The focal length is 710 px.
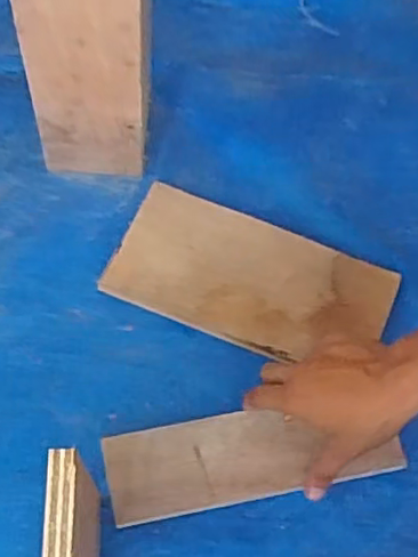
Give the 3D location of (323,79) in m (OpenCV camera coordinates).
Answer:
(0.126, -0.216, 0.837)

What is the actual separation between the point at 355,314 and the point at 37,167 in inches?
14.20

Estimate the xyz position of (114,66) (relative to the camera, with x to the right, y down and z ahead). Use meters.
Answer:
(-0.081, -0.176, 0.632)

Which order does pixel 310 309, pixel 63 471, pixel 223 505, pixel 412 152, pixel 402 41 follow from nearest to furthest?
pixel 63 471 → pixel 223 505 → pixel 310 309 → pixel 412 152 → pixel 402 41

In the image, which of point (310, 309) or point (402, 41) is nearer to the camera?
point (310, 309)

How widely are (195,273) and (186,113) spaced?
196mm

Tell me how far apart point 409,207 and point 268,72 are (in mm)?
223

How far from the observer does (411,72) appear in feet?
2.819

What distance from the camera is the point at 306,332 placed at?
2.194 feet

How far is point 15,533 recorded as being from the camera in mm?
581

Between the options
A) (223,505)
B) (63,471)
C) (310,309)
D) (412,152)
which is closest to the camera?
(63,471)

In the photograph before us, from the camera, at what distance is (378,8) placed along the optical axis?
913 mm

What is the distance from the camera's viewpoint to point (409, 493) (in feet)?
2.042

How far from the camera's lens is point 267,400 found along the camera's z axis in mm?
593

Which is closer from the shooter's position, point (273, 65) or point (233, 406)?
point (233, 406)

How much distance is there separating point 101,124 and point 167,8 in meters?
0.235

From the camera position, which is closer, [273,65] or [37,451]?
[37,451]

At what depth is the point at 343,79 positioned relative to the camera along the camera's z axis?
84.0cm

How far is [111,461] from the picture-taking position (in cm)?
59.8

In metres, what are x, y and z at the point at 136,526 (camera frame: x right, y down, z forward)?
(-0.063, 0.215, 0.593)

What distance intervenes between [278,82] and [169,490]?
0.473 m

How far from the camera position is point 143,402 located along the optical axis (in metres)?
0.642
